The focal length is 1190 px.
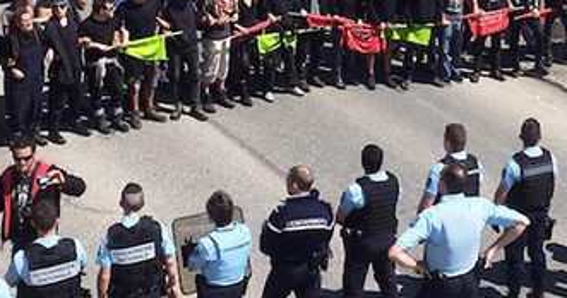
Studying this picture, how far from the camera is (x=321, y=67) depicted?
15.9 metres

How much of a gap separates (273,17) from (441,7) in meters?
2.22

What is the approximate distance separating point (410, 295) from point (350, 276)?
130 centimetres

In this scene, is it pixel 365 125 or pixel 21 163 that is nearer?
pixel 21 163

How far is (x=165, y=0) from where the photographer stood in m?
13.7

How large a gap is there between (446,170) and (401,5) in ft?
23.6

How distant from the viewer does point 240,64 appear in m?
14.4

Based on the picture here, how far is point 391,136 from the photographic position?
1357cm

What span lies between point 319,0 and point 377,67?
1.29m

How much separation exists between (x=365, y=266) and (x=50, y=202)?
94.6 inches

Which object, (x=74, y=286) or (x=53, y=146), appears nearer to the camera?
(x=74, y=286)

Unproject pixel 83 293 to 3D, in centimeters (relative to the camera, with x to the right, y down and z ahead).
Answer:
(-129, 94, 805)

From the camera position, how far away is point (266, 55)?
48.0 ft

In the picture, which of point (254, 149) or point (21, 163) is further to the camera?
point (254, 149)

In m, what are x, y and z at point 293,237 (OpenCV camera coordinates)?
(0.08, 0.61, 8.40)

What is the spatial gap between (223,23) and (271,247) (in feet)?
19.3

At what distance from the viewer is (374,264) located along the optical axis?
910 cm

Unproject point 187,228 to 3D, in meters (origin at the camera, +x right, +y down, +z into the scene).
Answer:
(-0.75, 0.63, 9.63)

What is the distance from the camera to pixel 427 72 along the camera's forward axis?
1567 cm

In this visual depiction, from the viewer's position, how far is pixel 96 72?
43.6 ft

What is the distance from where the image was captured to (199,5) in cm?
1408
